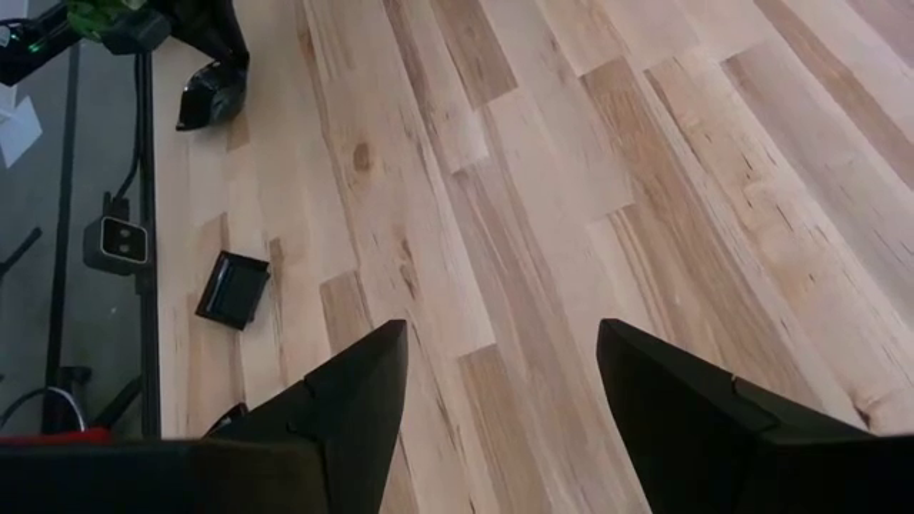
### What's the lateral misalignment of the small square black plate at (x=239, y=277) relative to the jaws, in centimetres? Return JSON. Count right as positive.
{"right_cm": -21.3}

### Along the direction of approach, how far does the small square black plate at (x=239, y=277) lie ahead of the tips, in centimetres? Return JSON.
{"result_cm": 28.1}

